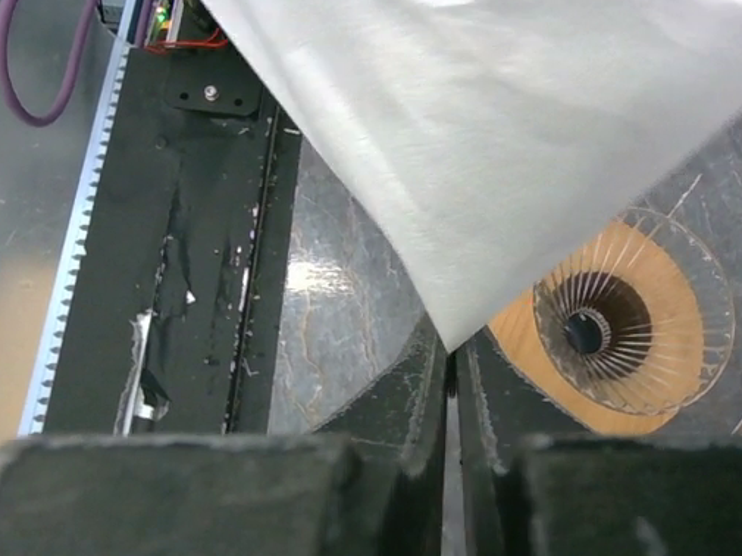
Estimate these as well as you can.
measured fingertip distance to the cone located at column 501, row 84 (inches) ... 3.0
